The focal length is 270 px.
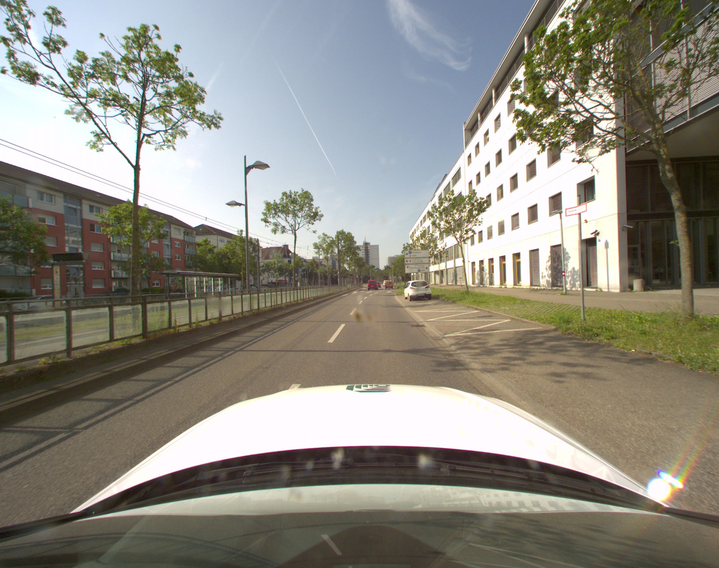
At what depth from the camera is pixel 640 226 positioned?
14956 millimetres

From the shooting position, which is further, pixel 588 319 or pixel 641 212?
pixel 641 212

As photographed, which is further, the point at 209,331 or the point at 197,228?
the point at 197,228

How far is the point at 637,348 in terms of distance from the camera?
492 centimetres

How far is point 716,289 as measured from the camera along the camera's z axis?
12.7 m

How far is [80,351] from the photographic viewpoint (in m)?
4.71

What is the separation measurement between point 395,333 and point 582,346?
14.4 ft

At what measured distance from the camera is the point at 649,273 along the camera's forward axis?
14815 millimetres

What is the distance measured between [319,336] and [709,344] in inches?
304

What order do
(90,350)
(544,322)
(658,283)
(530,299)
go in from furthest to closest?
(658,283)
(530,299)
(544,322)
(90,350)

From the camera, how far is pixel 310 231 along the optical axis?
19.5 m

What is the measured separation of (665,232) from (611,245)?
6.81 meters

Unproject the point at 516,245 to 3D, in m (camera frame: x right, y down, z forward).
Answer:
(13.61, -3.24, 24.02)

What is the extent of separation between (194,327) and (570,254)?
20.8 metres

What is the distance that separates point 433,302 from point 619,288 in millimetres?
9522

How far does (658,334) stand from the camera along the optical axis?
5.19 meters

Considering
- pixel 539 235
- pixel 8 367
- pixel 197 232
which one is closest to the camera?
pixel 8 367

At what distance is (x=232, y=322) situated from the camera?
360 inches

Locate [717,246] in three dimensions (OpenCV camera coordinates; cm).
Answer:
(1931, -195, 1472)

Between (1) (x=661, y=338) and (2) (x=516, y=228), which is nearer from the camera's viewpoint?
(1) (x=661, y=338)

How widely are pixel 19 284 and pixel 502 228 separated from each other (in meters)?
54.4

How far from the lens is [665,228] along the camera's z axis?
14.8 meters

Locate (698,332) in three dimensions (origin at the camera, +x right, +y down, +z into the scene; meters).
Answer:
(6.20, 0.93, 5.00)
